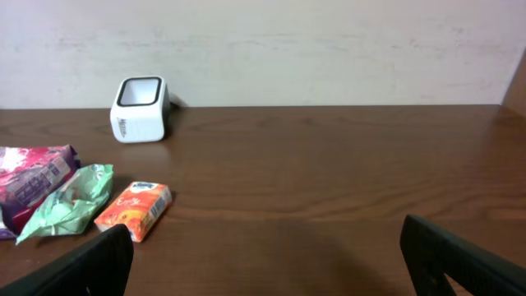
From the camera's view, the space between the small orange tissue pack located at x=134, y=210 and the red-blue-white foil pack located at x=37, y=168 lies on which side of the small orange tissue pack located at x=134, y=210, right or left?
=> left
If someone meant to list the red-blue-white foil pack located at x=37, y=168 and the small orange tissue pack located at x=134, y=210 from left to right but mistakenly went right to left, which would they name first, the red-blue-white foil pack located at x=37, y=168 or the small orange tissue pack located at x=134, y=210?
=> the small orange tissue pack
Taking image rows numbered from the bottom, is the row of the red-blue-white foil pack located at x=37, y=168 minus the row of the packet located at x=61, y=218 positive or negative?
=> positive
